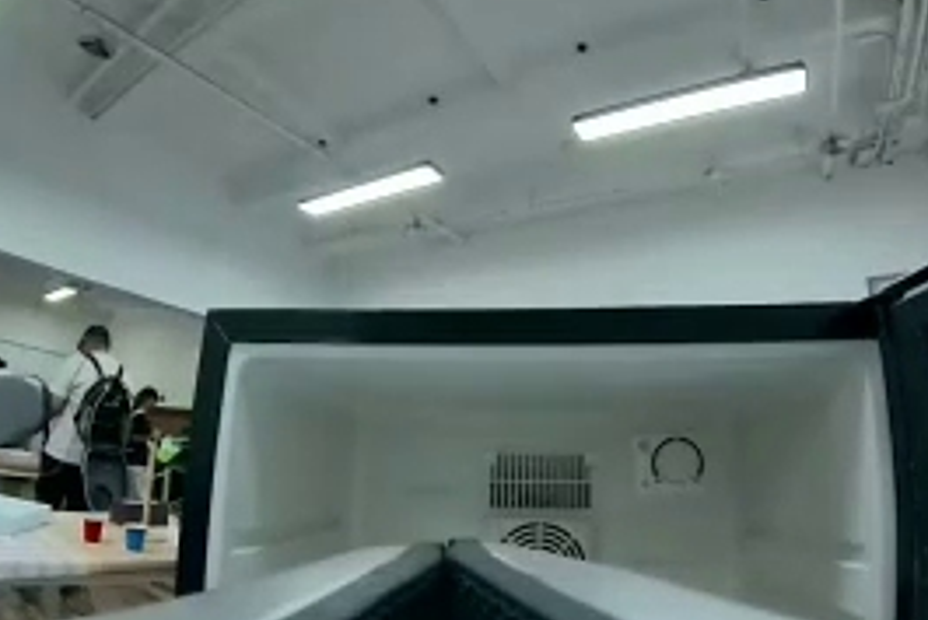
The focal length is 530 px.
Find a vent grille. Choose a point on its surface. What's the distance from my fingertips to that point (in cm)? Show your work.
Where the fingertips would meet: pixel (415, 523), depth: about 10.7 cm
Vent grille: pixel (527, 481), depth: about 44.2 cm
Ahead = object depth - fingertip depth = 44.2 - 10.7 = 33.5 cm
Right of the fingertips: about 7.6 cm
Down from the fingertips: about 12.7 cm
Total distance = sqrt(ahead^2 + right^2 + down^2) = sqrt(33.5^2 + 7.6^2 + 12.7^2) = 36.6 cm
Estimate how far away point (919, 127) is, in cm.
283.9
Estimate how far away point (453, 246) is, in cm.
493.0
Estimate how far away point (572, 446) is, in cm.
44.3
